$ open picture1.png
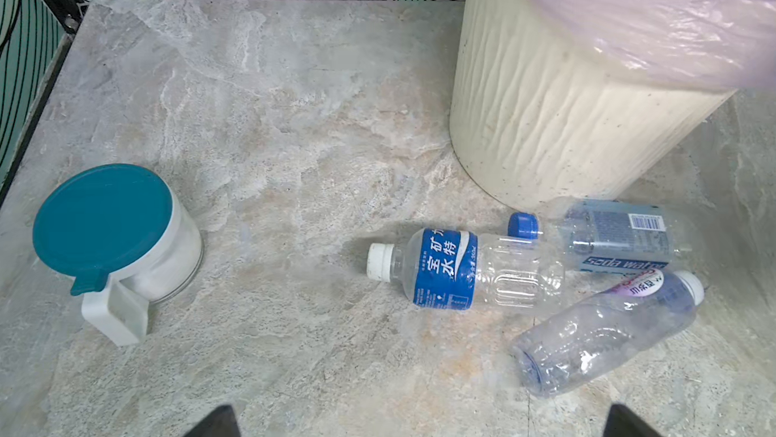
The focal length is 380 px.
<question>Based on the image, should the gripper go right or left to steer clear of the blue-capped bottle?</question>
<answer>left</answer>
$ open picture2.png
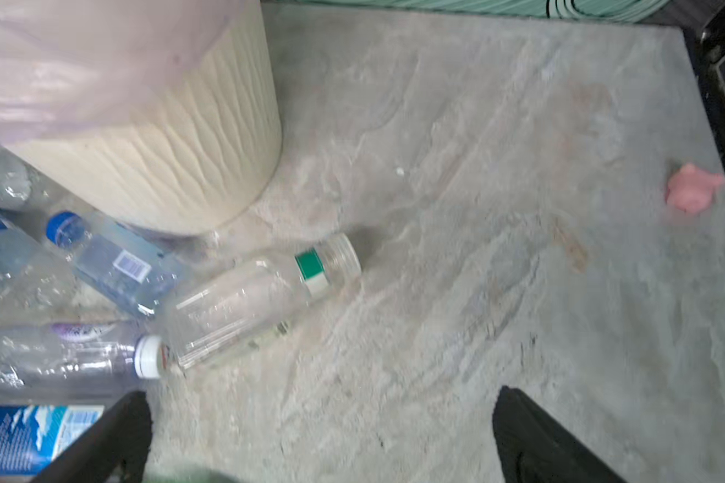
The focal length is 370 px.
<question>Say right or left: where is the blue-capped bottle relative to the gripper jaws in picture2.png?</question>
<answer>left</answer>
